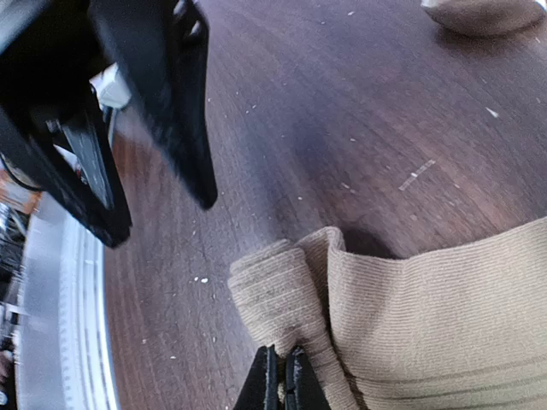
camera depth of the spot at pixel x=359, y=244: 11.0 cm
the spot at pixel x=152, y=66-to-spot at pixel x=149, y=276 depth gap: 11.7 cm
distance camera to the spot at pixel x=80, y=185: 8.3 cm
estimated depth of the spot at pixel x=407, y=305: 8.7 cm
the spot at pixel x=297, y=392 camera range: 6.4 cm
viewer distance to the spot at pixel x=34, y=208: 61.5 cm
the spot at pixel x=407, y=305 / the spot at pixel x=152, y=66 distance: 10.6 cm
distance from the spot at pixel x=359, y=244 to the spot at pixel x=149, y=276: 14.4 cm
